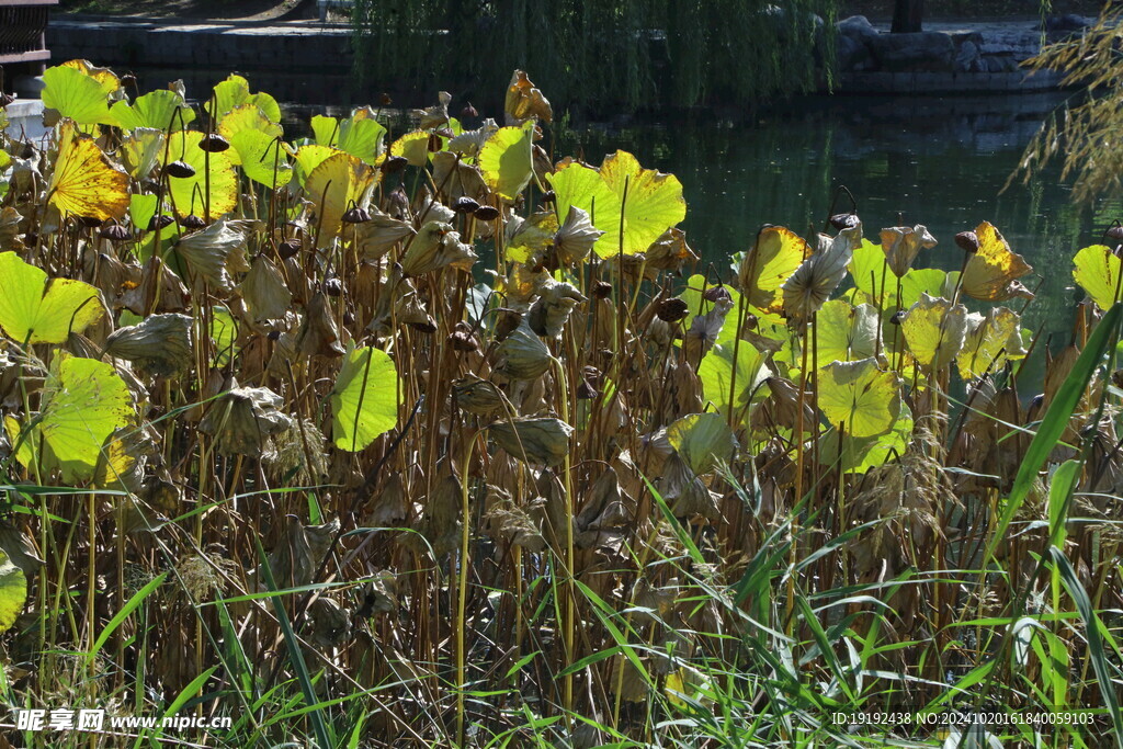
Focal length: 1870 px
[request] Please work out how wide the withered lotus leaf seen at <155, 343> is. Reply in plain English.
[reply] The span of the withered lotus leaf seen at <155, 343> from edge to edge is 0.22 meters.
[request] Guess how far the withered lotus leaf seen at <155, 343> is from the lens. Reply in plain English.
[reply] Seen from the camera, the withered lotus leaf seen at <155, 343> lies at a depth of 4.80 meters.
